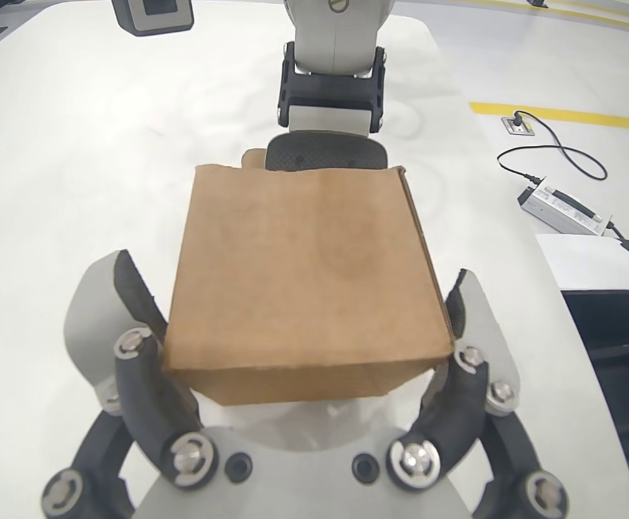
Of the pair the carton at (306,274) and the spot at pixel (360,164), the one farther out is the spot at pixel (360,164).
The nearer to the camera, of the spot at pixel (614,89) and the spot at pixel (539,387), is the spot at pixel (539,387).
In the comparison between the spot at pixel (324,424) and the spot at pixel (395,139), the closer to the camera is the spot at pixel (324,424).
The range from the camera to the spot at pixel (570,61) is 1.729 m.
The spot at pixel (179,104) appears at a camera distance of 0.278 m.
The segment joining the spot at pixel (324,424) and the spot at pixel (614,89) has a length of 2.475 m.
